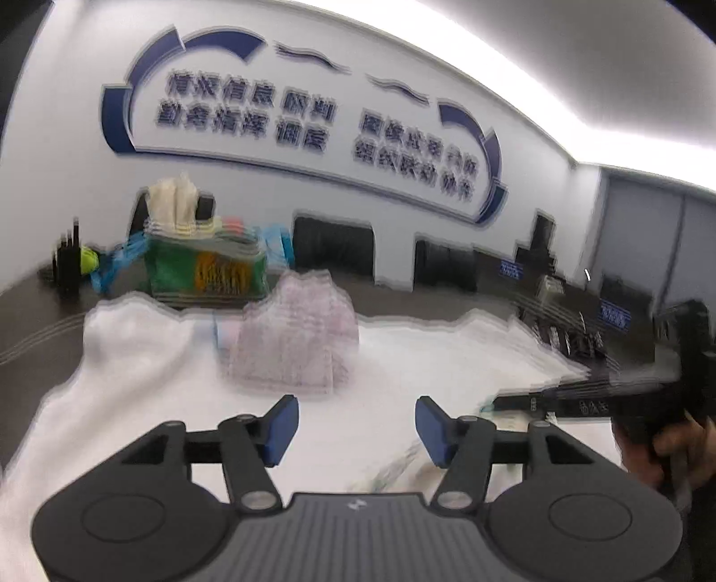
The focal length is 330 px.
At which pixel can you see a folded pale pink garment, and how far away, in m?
(293, 336), 0.430 m

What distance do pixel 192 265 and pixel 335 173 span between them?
2115mm

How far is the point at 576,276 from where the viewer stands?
3525 mm

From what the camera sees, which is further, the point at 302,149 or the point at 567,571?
the point at 302,149

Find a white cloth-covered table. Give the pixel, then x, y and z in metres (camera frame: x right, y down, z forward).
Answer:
(134, 381), at (-0.262, 0.066, 0.322)

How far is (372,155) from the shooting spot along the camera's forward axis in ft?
8.158

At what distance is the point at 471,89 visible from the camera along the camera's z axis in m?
2.521

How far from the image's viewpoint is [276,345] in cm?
41.6

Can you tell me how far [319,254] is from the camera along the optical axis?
167.2cm

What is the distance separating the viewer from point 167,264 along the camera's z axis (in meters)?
0.596

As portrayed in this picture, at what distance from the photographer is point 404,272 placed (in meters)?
3.018

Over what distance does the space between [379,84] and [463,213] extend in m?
1.470

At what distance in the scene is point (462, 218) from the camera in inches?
120.02

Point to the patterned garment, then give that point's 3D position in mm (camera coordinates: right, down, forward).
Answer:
[394,470], at (38, 155, 329)

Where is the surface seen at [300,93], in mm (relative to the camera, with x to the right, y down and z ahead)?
(-444, -1755, 2062)

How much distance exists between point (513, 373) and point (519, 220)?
332.7 cm

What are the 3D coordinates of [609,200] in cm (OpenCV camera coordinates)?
(317.3, -156.3, 310.8)

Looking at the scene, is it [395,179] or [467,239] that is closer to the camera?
[395,179]

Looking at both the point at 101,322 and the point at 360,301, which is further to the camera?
the point at 360,301

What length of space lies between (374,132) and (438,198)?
2.835ft
